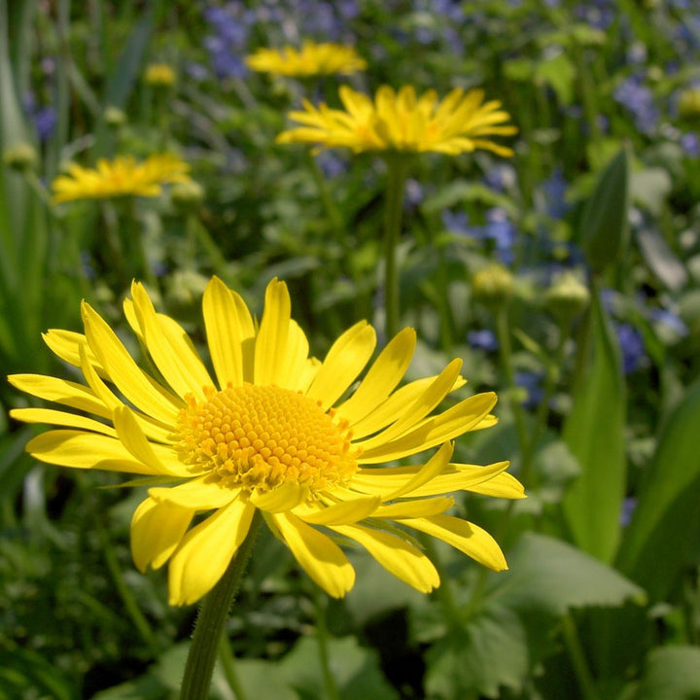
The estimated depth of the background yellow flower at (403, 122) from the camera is 30 centimeters.
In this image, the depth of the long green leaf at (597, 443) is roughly 33 centimeters.
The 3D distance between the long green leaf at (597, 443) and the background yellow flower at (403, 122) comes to 9 centimeters.
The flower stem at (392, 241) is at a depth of 28 centimeters.
